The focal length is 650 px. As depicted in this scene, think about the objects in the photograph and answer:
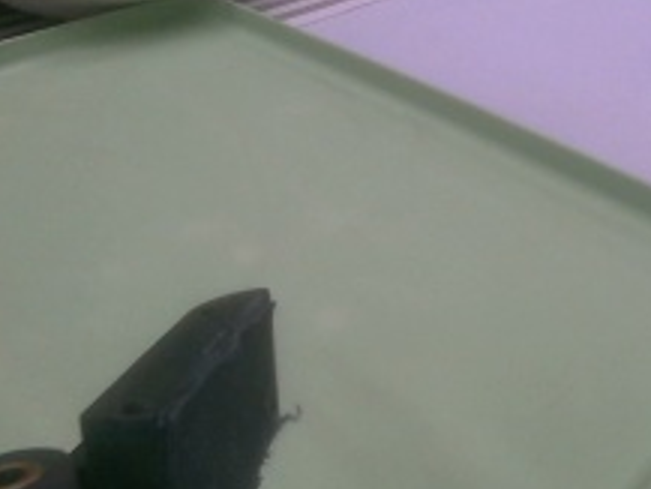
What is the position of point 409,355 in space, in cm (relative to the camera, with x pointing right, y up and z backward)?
(2.7, -3.5, -20.2)

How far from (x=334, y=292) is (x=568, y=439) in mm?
93

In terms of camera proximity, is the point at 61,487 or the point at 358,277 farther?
the point at 358,277

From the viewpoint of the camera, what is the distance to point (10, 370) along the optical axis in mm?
215

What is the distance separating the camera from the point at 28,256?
25.8cm

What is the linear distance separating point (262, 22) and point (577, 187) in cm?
21.7

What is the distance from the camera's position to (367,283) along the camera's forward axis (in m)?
0.230

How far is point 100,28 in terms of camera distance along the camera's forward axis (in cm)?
40.5

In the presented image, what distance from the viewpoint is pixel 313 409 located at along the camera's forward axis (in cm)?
19.1

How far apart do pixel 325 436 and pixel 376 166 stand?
0.135 m

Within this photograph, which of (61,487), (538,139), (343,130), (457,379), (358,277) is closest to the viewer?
(61,487)

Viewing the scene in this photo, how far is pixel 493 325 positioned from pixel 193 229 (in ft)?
0.398

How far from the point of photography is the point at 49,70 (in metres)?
0.377

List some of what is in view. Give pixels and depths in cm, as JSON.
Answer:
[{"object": "green tray", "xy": [646, 211], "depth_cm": 23.9}]

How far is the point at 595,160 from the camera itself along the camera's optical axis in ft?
0.839

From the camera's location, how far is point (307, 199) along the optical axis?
0.270 meters

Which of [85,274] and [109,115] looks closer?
[85,274]

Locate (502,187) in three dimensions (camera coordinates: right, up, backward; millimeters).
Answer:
(74, 24, -265)
